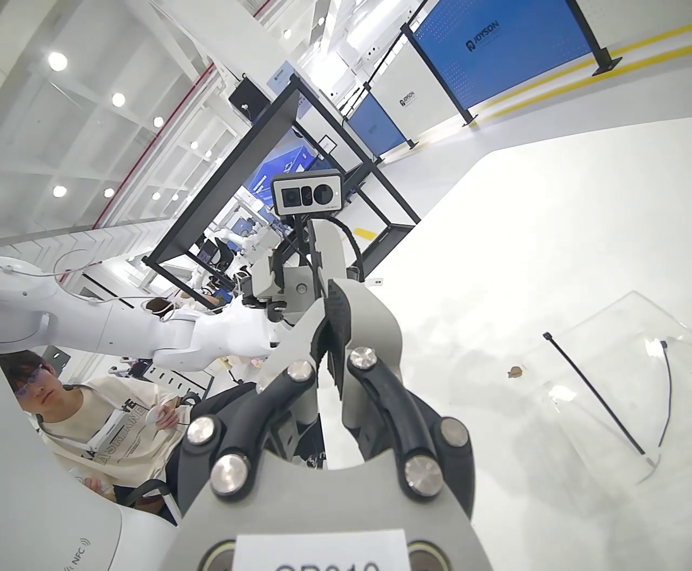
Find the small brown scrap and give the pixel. x=517, y=371
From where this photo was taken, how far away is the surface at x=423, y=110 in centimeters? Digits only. 226.8
